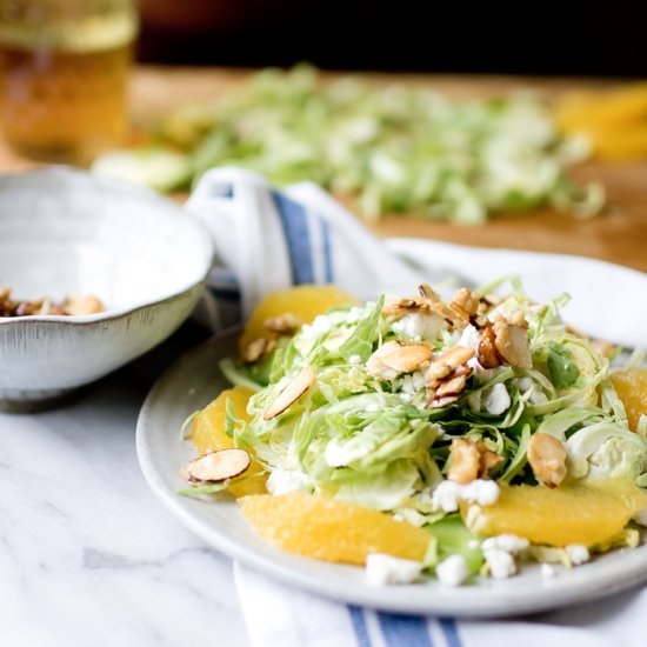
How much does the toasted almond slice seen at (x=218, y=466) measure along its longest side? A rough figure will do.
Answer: It comes to about 2 centimetres.
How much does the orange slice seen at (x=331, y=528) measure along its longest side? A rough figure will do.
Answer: It comes to about 6 centimetres.
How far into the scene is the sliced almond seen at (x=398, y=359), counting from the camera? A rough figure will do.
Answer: 54 centimetres, roughly.
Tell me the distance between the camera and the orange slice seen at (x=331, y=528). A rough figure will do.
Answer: 50 centimetres or so.
